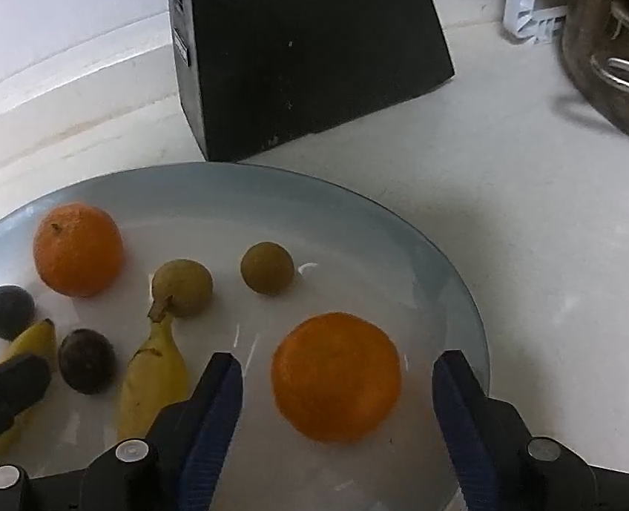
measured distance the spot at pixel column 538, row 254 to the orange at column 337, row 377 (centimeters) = 13
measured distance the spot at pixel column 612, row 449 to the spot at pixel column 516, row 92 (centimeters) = 24
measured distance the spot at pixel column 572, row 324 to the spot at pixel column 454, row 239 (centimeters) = 7
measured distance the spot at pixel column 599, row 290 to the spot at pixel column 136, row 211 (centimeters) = 24
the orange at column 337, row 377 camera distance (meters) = 0.14
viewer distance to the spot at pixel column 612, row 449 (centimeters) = 15
